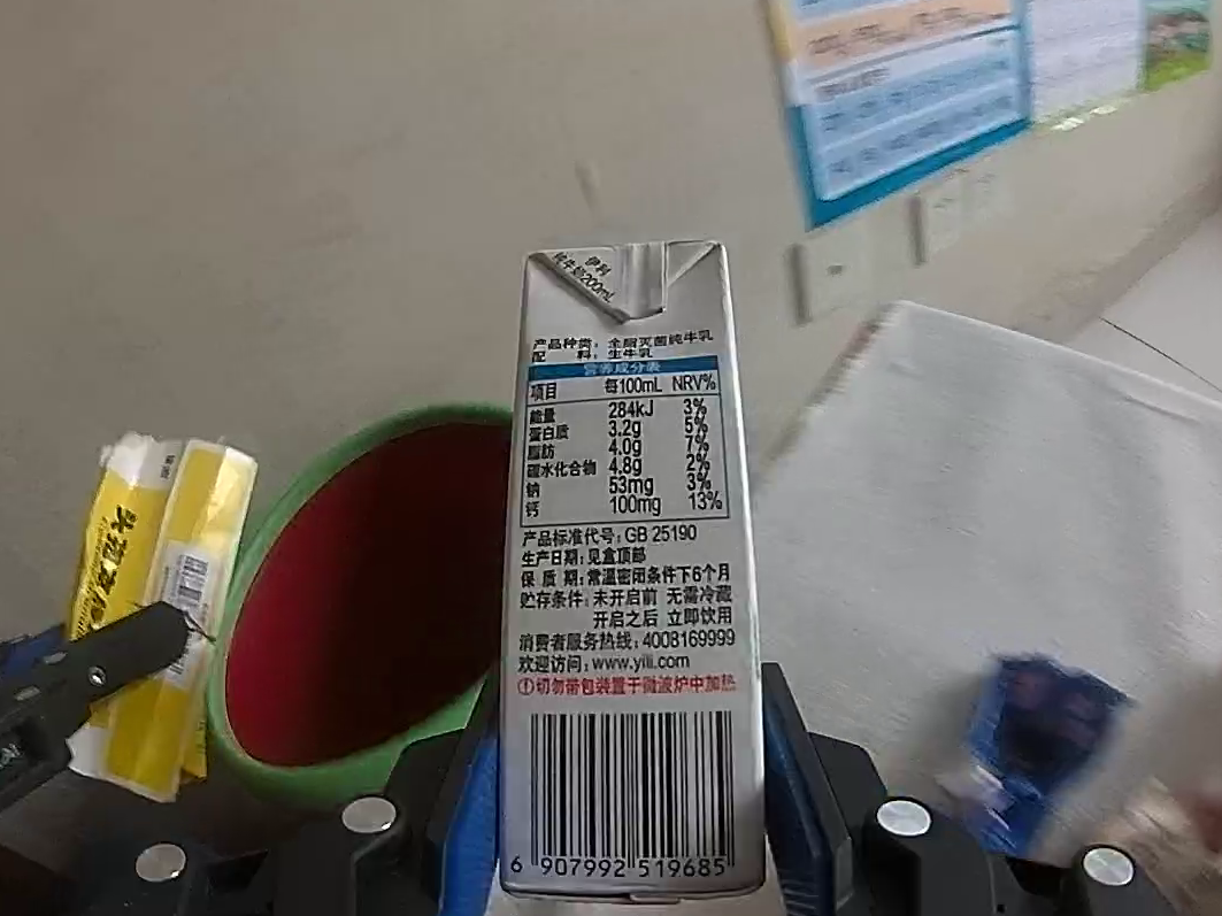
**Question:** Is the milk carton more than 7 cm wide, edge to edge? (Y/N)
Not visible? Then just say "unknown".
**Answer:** N

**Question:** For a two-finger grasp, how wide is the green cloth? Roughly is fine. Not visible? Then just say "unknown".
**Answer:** unknown

